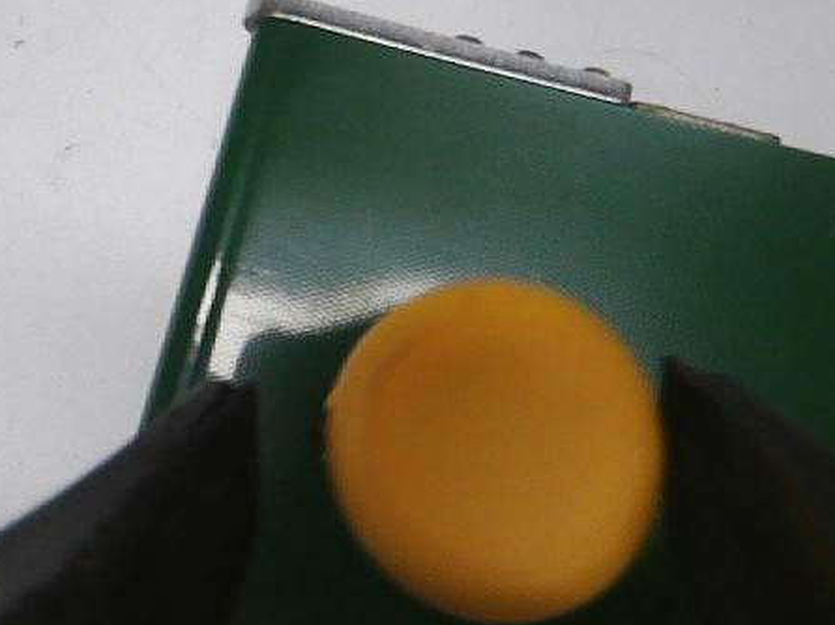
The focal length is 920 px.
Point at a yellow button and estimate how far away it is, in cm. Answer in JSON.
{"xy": [495, 431], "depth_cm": 11.2}
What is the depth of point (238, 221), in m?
0.181
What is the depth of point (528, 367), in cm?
11.5
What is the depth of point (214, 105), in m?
0.255
